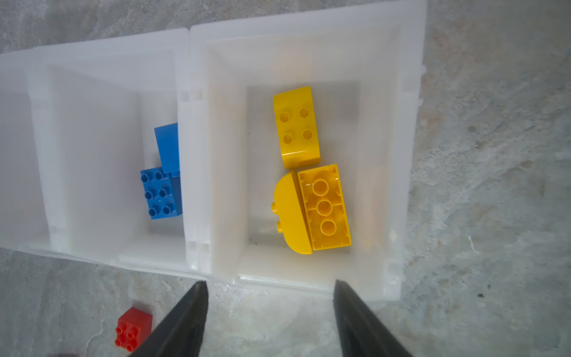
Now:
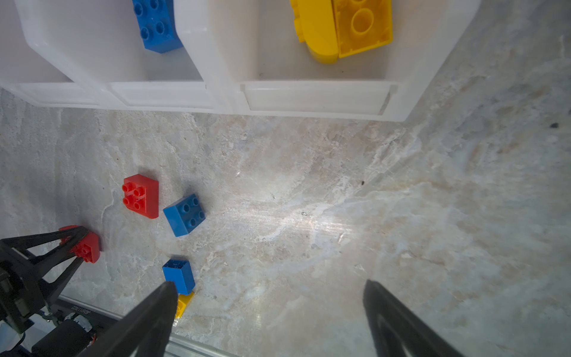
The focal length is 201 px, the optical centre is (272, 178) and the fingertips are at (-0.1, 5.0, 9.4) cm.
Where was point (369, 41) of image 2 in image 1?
[335, 241]
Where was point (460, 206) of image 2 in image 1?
[426, 352]
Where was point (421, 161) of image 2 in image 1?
[388, 314]
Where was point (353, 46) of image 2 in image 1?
[323, 243]
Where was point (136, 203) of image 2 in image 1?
[129, 344]
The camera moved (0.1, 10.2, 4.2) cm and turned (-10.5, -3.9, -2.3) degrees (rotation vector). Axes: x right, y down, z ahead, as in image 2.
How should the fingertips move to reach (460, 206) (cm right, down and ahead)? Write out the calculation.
Match in image 1: (426, 352)
Lens distortion: small, but non-square pixels can throw off triangulation
Depth by eye ≈ 16.0 cm
Right of the camera ≈ 15.1 cm
Down from the camera ≈ 2.1 cm
From the fingertips = (right, down, depth) - fingertips = (15.1, 2.1, 16.0) - (-0.1, 5.0, 9.4) = (15.2, -2.9, 6.6) cm
If I closed now, would that point be between the fingertips? no
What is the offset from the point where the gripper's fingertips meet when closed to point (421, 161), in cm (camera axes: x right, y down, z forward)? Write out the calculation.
Match in image 1: (388, 314)
Lens distortion: small, but non-square pixels can throw off triangulation
Depth by eye ≈ 15.9 cm
Right of the camera = (x - centre x) * depth / focal length = (421 - 272) * 15.9 / 201 = 11.8 cm
Down from the camera = (y - centre y) * depth / focal length = (161 - 178) * 15.9 / 201 = -1.3 cm
From the fingertips = (right, down, depth) - fingertips = (11.8, -1.3, 15.9) - (-0.1, 5.0, 9.4) = (11.9, -6.3, 6.5) cm
If I closed now, would that point be between the fingertips? no
